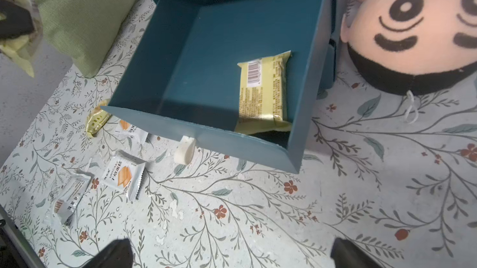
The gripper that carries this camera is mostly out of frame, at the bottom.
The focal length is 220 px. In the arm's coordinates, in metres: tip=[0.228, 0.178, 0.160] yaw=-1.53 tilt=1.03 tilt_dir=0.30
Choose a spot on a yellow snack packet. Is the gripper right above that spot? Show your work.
Yellow snack packet: at (262, 74)
Where the gripper would land: (293, 258)
Gap right in the image ≈ 0.006 m, after correcting for the viewing angle (in raw pixels, the point is left of the landing spot)
Gap up in the image ≈ 0.145 m
Image right, in the arm's axes = (cos(yaw), sin(yaw)) = (cos(-1.53), sin(-1.53)) = (0.041, -0.999)
Image up, in the arm's axes = (-sin(yaw), cos(yaw)) = (0.999, 0.041)
Move = gap right × image right + gap up × image up = 0.006 × (0.041, -0.999) + 0.145 × (0.999, 0.041) = (0.145, 0.000) m
Target = tip + move = (0.228, 0.178) + (0.145, 0.000) = (0.373, 0.178) m
Distance to move = √(0.145² + 0.000²) = 0.145 m
Lined up (within 0.02 m)? 0.145 ≥ 0.02, so no
